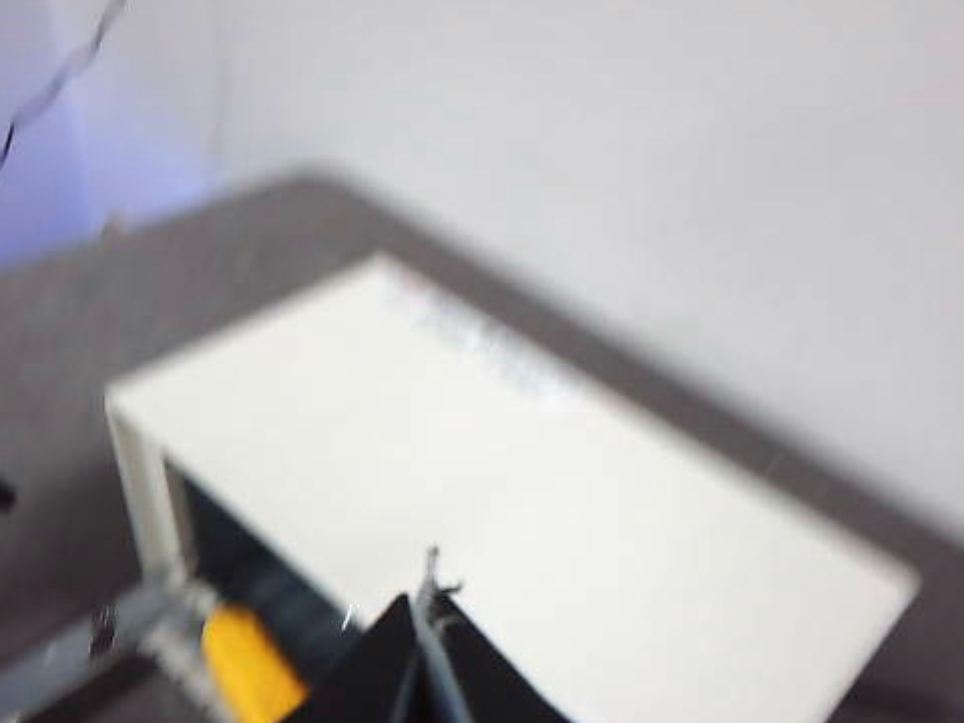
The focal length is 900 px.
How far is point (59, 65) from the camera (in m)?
1.228
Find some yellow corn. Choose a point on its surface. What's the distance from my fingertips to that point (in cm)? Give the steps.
Where the fingertips would meet: pixel (424, 615), depth ≈ 13.4 cm
Yellow corn: pixel (250, 671), depth ≈ 47.4 cm
Forward = object depth − fingertip depth = 47.4 − 13.4 = 34.0 cm
Right of the fingertips ≈ -9.2 cm
Down from the fingertips ≈ 9.5 cm
Straight-line distance = √(forward² + right² + down²) = √(34.0² + (-9.2)² + 9.5²) = 36.5 cm
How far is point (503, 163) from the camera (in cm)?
85.1
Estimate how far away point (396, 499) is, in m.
0.433
